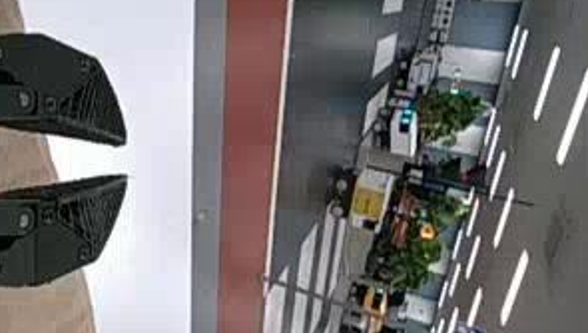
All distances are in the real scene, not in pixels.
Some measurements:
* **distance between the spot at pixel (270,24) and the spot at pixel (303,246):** 279 cm
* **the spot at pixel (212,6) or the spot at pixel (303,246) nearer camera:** The spot at pixel (212,6)
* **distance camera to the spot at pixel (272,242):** 382 cm
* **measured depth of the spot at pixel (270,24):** 277 cm
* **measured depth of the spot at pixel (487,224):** 1031 cm
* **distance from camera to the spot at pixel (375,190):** 545 cm
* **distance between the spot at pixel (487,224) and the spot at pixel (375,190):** 608 cm
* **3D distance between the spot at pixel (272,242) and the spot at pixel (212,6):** 228 cm
